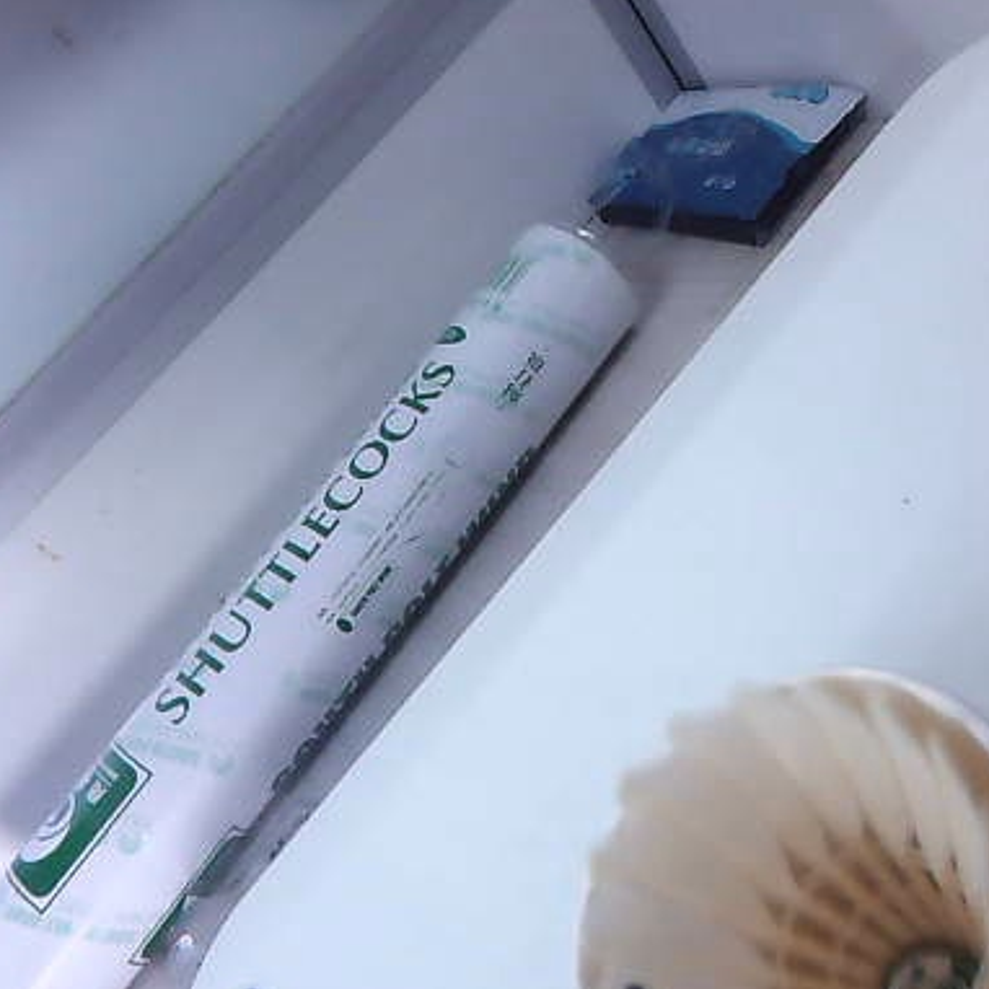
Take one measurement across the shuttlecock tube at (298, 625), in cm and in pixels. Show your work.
Real size ~ 6.8 cm
Edge pixels: (244, 583), (369, 680)
Size in the image = sqrt((369 - 244)**2 + (680 - 583)**2) = 158 px
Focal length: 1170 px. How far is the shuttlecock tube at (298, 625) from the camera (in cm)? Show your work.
Distance = focal length * real size / size in the image = 1170 * 6.8 / 158 = 50.4 cm
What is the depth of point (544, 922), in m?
0.31
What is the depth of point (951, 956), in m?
0.22
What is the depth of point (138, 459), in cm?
55.6
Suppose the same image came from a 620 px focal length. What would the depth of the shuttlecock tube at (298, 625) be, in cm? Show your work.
Distance = focal length * real size / size in the image = 620 * 6.8 / 158 = 26.7 cm
